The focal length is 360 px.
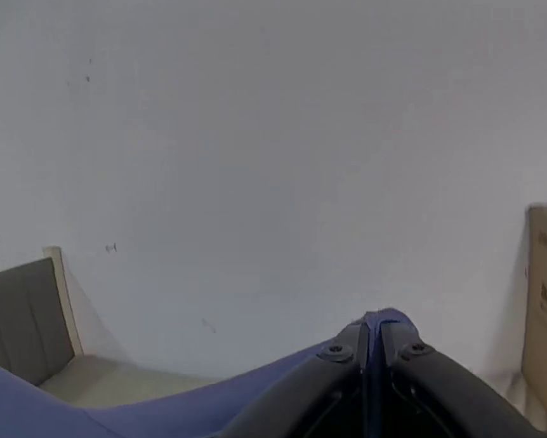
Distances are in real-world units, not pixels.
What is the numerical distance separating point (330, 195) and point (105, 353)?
1.021m

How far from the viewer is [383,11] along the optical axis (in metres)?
0.811

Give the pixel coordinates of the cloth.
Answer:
(198,415)

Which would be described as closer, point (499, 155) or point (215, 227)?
point (499, 155)

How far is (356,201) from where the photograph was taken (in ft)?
2.992

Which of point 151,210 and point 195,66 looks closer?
point 195,66

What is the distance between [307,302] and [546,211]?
677 millimetres

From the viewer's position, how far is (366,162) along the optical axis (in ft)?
2.917

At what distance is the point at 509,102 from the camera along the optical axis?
2.475 feet

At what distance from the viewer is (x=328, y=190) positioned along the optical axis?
3.043 ft

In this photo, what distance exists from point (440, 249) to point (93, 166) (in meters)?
1.099

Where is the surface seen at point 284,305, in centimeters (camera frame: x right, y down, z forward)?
(2.4, 24.3, 101.1)

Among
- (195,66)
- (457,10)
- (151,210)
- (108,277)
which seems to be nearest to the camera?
(457,10)

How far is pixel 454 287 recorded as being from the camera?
2.870ft

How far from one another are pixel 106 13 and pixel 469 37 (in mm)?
1166

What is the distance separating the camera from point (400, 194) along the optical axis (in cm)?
87.8

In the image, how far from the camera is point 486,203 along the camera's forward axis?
81.7 centimetres

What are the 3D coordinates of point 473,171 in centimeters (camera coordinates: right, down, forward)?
(50.7, -11.5, 81.4)
